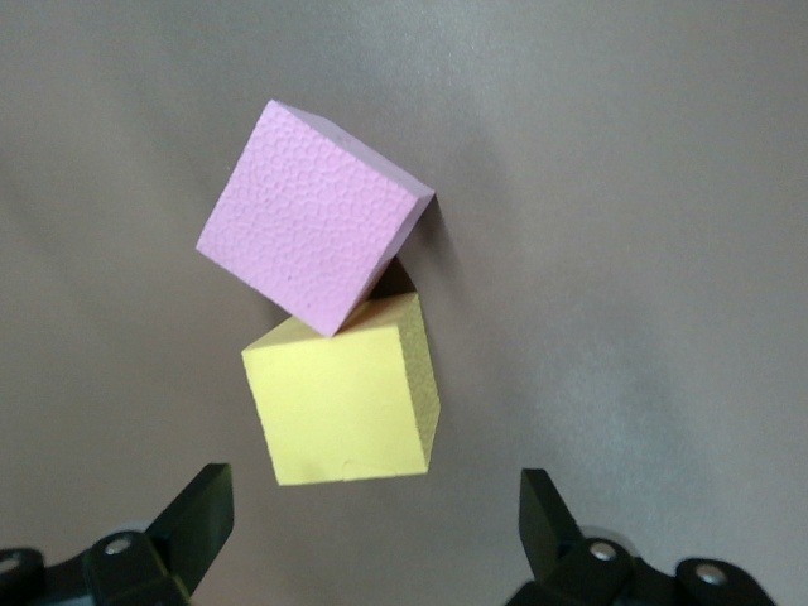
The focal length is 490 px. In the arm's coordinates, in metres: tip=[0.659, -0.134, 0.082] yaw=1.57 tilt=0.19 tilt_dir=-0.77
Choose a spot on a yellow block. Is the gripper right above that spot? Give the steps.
Yellow block: at (349, 407)
Spot straight below the gripper: (389, 456)
Error right in the image ≈ -0.015 m
Error up in the image ≈ 0.020 m
Image right, in the arm's axes = (cos(yaw), sin(yaw)) = (cos(1.57), sin(1.57)) = (0.001, 1.000)
Image up, in the arm's axes = (-sin(yaw), cos(yaw)) = (-1.000, 0.001)
Move = error right · image right + error up · image up = -0.015 · (0.001, 1.000) + 0.020 · (-1.000, 0.001) = (-0.020, -0.015) m
Target = tip + move = (0.659, -0.134) + (-0.020, -0.015) = (0.639, -0.149) m
Length of the move = √((-0.020)² + (-0.015)²) = 0.025 m
Lined up (within 0.02 m)? 0.025 ≥ 0.02, so no
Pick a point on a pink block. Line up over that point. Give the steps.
Pink block: at (316, 211)
Spot straight below the gripper: (389, 456)
Error right in the image ≈ -0.021 m
Error up in the image ≈ 0.093 m
Image right, in the arm's axes = (cos(yaw), sin(yaw)) = (cos(1.57), sin(1.57)) = (0.001, 1.000)
Image up, in the arm's axes = (-sin(yaw), cos(yaw)) = (-1.000, 0.001)
Move = error right · image right + error up · image up = -0.021 · (0.001, 1.000) + 0.093 · (-1.000, 0.001) = (-0.093, -0.021) m
Target = tip + move = (0.659, -0.134) + (-0.093, -0.021) = (0.566, -0.155) m
Length of the move = √((-0.093)² + (-0.021)²) = 0.095 m
Lined up to begin with (within 0.02 m)? 0.095 ≥ 0.02, so no
